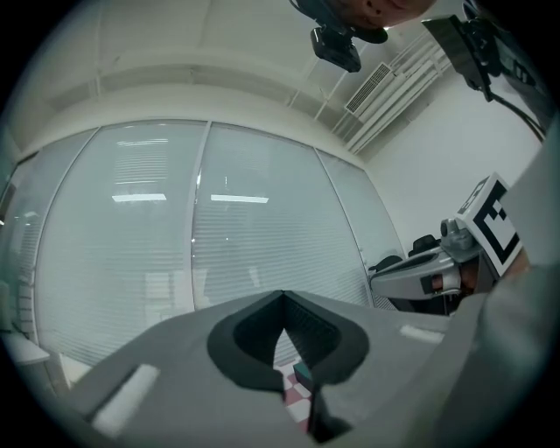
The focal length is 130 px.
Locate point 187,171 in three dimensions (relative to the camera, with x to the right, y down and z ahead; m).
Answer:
(-0.517, -0.293, 0.598)

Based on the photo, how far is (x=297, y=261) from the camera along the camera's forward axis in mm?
662

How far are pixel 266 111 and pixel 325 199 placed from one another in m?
1.298

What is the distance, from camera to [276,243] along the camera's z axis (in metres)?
0.655

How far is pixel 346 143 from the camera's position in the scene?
6.455ft

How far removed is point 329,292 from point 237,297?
48.3cm

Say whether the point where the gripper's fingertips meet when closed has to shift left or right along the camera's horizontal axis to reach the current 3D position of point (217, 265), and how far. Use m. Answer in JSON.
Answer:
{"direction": "left", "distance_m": 0.276}

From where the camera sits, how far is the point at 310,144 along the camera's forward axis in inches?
51.34

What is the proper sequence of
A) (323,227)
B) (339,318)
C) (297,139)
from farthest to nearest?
(297,139) → (323,227) → (339,318)

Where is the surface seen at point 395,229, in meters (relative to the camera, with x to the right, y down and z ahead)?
(1.510, 0.065, 1.460)

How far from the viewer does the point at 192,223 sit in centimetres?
50.9

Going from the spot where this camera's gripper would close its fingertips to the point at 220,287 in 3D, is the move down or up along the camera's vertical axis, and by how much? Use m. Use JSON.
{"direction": "down", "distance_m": 0.196}

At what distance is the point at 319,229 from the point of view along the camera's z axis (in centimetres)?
82.4

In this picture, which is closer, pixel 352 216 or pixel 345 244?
pixel 345 244

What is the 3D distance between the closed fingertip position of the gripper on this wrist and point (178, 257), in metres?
0.538

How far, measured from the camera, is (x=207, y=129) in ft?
2.539

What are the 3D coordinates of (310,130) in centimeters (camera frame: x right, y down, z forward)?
(36.4, -125.1, 151.5)

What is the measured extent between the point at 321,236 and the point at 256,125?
44.99 inches

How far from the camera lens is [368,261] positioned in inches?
36.28

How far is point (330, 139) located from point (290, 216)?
1670 mm

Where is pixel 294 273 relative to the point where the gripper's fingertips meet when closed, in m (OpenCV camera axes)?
(0.050, 0.187, 0.516)

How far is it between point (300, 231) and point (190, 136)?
3.251 ft

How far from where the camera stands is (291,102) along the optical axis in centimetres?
154.7

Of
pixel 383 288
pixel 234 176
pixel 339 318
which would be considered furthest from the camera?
pixel 234 176

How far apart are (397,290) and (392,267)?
0.036 metres

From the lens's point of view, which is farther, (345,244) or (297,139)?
(297,139)
